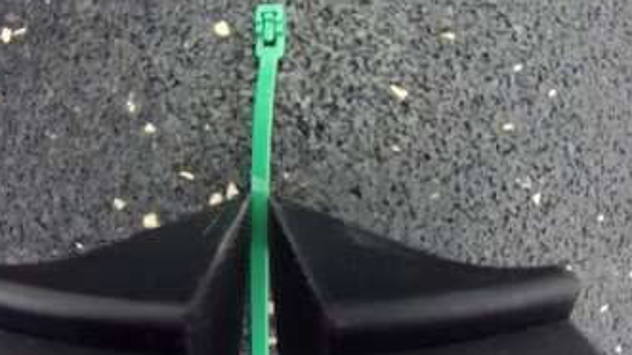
- the spot at pixel [130, 8] observed depth: 11.6 cm
- the spot at pixel [115, 119] distance to camera: 11.7 cm
- point-to-point distance the spot at pixel [130, 8]–the spot at pixel [241, 126]: 5.1 cm
- direct distance the spot at pixel [365, 144]–the spot at pixel [115, 119]: 7.3 cm
